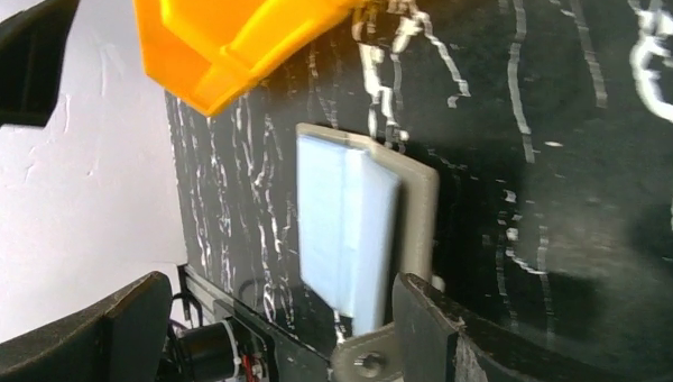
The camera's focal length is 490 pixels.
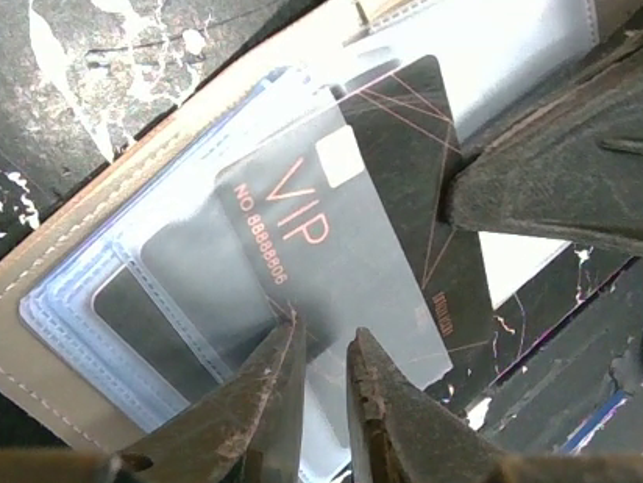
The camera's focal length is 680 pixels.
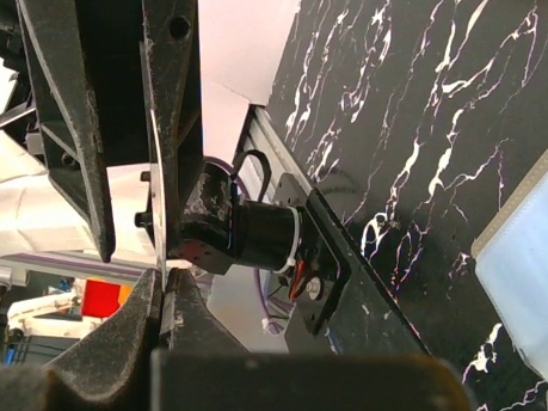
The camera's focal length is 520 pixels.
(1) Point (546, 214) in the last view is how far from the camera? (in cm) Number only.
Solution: 22.8
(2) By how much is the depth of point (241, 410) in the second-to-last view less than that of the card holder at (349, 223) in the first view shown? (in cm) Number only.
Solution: 16.3
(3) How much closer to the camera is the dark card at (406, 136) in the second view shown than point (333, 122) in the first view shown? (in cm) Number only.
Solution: 13.7
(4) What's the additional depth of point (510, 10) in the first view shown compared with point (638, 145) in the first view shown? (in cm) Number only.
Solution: 3.3
